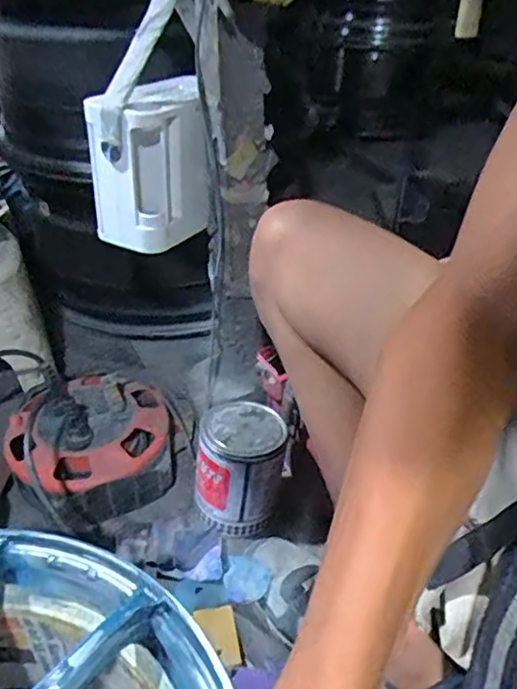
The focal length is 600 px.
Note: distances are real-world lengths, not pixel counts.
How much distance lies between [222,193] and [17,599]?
0.46 meters

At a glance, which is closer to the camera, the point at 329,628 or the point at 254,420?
the point at 329,628

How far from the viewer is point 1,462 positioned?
2.540ft

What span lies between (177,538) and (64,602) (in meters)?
0.24

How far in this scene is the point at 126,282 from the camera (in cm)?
99.7

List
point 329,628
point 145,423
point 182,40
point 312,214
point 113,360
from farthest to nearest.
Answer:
1. point 113,360
2. point 145,423
3. point 182,40
4. point 312,214
5. point 329,628

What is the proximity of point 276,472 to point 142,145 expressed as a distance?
400 mm

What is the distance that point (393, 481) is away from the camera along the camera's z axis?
32.0 cm

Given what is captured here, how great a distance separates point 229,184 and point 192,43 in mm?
155

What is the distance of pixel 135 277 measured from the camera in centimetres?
99.5

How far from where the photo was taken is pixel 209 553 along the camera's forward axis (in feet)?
2.29

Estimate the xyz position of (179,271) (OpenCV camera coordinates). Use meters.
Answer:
(-0.133, -0.123, 1.012)

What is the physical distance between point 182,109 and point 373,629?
0.55m

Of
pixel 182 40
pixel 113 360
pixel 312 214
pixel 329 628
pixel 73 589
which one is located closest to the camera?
pixel 329 628

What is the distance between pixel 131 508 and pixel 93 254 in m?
0.42

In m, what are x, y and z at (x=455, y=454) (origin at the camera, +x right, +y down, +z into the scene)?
(0.105, 0.058, 0.323)

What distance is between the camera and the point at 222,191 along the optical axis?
69.6 cm

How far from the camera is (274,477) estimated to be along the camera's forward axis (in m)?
0.72

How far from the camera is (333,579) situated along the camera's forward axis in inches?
12.17

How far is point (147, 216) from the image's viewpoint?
2.235ft

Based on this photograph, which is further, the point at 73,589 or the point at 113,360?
the point at 113,360

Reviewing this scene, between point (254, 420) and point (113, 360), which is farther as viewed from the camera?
point (113, 360)

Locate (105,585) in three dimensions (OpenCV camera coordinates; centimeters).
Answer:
(-11.8, 18.5, 46.0)
